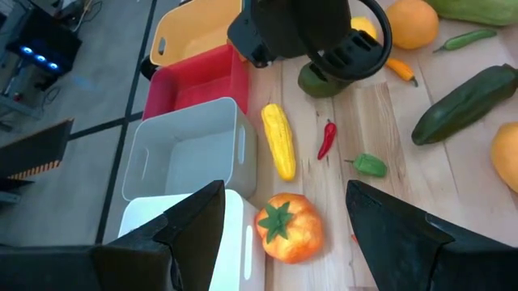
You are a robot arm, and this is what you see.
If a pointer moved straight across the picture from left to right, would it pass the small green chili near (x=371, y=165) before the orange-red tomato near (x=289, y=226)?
no
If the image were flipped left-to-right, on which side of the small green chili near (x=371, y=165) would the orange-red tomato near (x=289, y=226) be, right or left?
right
